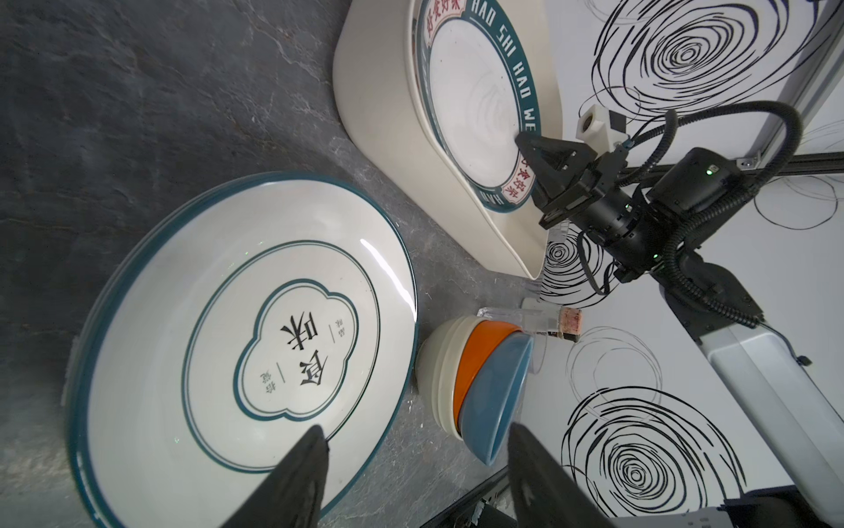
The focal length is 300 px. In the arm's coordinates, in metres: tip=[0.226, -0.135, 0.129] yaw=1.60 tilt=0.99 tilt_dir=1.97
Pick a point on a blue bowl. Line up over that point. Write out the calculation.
Blue bowl: at (488, 409)
Spot straight below the gripper: (240, 350)
Error right in the picture ≈ 0.142 m
Error up in the picture ≈ -0.078 m
Picture right, in the arm's axes = (cos(yaw), sin(yaw)) = (cos(1.60), sin(1.60)) = (-0.029, 1.000)
Picture up, in the arm's axes = (-sin(yaw), cos(yaw)) = (-1.000, -0.029)
Move = error right * picture right + error up * picture up = 0.142 * (-0.029, 1.000) + (-0.078) * (-1.000, -0.029) = (0.074, 0.144) m
Goal = tip + move = (0.226, -0.135) + (0.074, 0.144) = (0.300, 0.009) m
Length of the move = sqrt(0.074^2 + 0.144^2) = 0.162 m
Already lined up (within 0.02 m)? 0.162 >= 0.02, so no
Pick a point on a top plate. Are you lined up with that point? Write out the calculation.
Top plate: at (247, 336)
Spot straight below the gripper: (240, 350)
Error right in the picture ≈ 0.004 m
Error up in the picture ≈ 0.006 m
Picture right, in the arm's axes = (cos(yaw), sin(yaw)) = (cos(1.60), sin(1.60)) = (-0.029, 1.000)
Picture up, in the arm's axes = (-sin(yaw), cos(yaw)) = (-1.000, -0.029)
Move = error right * picture right + error up * picture up = 0.004 * (-0.029, 1.000) + 0.006 * (-1.000, -0.029) = (-0.006, 0.004) m
Goal = tip + move = (0.226, -0.135) + (-0.006, 0.004) = (0.220, -0.131) m
Length of the move = sqrt((-0.006)^2 + 0.004^2) = 0.007 m
Lined up (within 0.02 m)? 0.007 < 0.02, so yes
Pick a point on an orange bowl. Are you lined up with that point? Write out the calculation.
Orange bowl: at (490, 332)
Spot straight below the gripper: (240, 350)
Error right in the picture ≈ 0.185 m
Error up in the picture ≈ -0.034 m (as if seen from straight overhead; perspective puts the point's pixel above the landing spot)
Picture right, in the arm's axes = (cos(yaw), sin(yaw)) = (cos(1.60), sin(1.60)) = (-0.029, 1.000)
Picture up, in the arm's axes = (-sin(yaw), cos(yaw)) = (-1.000, -0.029)
Move = error right * picture right + error up * picture up = 0.185 * (-0.029, 1.000) + (-0.034) * (-1.000, -0.029) = (0.029, 0.186) m
Goal = tip + move = (0.226, -0.135) + (0.029, 0.186) = (0.255, 0.051) m
Length of the move = sqrt(0.029^2 + 0.186^2) = 0.188 m
Lined up (within 0.02 m)? 0.188 >= 0.02, so no
